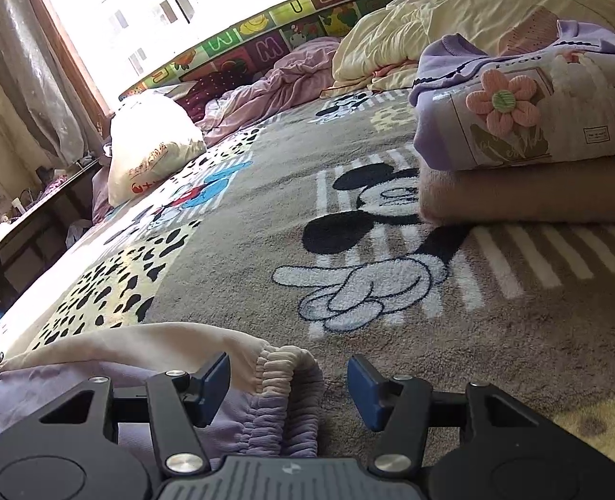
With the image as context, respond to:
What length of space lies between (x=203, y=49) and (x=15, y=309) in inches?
50.96

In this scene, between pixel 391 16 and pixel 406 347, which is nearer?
pixel 406 347

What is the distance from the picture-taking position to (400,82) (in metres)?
0.699

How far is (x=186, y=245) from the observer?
42.9cm

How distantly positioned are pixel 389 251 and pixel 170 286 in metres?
0.228

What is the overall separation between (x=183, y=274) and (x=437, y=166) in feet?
0.886

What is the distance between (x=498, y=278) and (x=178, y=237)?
0.418 metres

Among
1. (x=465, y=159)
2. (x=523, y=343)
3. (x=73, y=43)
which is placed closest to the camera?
(x=523, y=343)

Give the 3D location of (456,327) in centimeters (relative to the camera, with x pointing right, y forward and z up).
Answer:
(7.9, 17.1, -3.9)

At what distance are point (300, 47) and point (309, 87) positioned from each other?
1.034 feet

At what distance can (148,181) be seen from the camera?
991 mm

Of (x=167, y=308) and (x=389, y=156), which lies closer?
(x=167, y=308)

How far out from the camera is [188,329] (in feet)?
0.697

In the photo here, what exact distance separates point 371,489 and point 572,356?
13.6 centimetres

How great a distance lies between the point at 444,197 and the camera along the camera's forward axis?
8.98 inches

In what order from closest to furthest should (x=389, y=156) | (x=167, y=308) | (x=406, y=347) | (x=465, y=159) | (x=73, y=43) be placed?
(x=406, y=347) → (x=465, y=159) → (x=167, y=308) → (x=389, y=156) → (x=73, y=43)

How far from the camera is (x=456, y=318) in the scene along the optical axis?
176 mm

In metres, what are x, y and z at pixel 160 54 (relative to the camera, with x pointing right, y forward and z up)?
(-0.725, 1.486, 1.005)

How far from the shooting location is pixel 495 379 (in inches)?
5.36

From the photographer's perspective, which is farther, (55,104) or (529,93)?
(55,104)

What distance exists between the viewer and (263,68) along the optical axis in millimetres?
1446

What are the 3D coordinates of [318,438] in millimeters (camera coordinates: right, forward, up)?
(6, 149, -88)

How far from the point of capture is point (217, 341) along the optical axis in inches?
7.27
